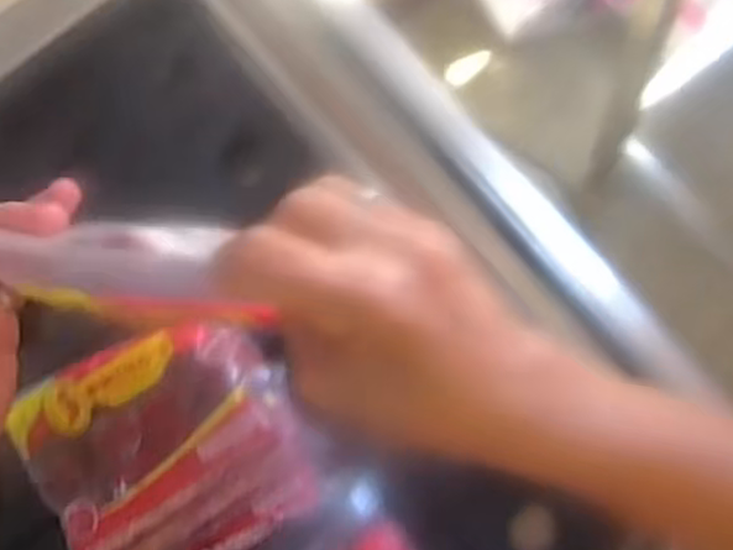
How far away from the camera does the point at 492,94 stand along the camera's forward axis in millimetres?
1420

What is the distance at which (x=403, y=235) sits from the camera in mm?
256

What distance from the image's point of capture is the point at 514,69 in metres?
1.387

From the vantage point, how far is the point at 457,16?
141.6 centimetres

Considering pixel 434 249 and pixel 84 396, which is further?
pixel 84 396

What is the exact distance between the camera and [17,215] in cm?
34.9

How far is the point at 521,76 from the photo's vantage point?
1384 mm

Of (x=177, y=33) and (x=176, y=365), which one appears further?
(x=177, y=33)

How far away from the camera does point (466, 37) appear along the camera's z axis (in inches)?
55.84

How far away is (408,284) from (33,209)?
0.605ft

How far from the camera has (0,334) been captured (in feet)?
1.246

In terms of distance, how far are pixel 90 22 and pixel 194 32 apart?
0.071 meters

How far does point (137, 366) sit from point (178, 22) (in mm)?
281

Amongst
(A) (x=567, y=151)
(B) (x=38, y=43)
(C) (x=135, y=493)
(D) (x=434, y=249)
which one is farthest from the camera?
(A) (x=567, y=151)

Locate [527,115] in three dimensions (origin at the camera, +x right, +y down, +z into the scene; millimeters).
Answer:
(285, -277, 1399)

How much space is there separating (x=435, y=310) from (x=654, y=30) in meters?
0.804

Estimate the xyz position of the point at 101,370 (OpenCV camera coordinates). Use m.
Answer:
(-0.151, 0.057, 0.478)

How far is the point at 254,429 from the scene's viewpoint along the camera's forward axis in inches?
17.93

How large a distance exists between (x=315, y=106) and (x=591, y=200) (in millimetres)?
853

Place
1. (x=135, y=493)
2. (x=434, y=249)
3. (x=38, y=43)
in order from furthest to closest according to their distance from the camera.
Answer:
(x=38, y=43) > (x=135, y=493) > (x=434, y=249)

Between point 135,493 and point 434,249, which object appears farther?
point 135,493

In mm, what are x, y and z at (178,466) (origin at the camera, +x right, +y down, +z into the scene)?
(-103, 107, 446)

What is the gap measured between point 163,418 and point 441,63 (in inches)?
44.50
